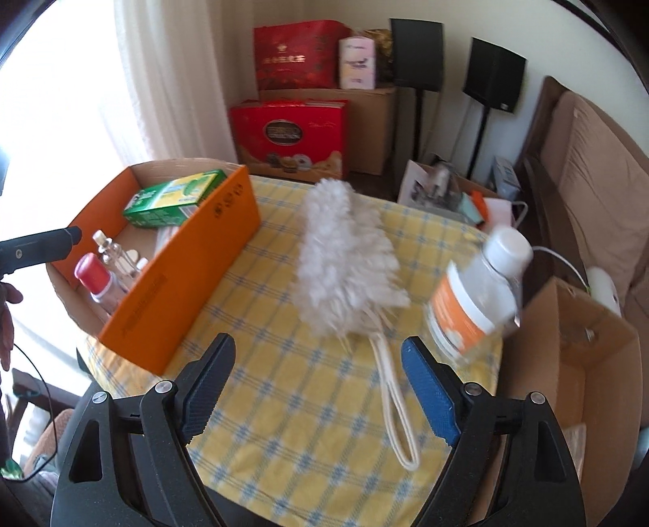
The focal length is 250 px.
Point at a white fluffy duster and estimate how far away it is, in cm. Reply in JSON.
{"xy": [348, 266], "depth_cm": 20.5}
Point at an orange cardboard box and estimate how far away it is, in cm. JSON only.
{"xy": [152, 321], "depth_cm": 17.9}
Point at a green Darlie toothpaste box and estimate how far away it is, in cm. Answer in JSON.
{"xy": [165, 204], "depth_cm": 25.7}
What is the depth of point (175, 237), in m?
0.186
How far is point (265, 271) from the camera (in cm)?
27.4
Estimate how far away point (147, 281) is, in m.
0.166
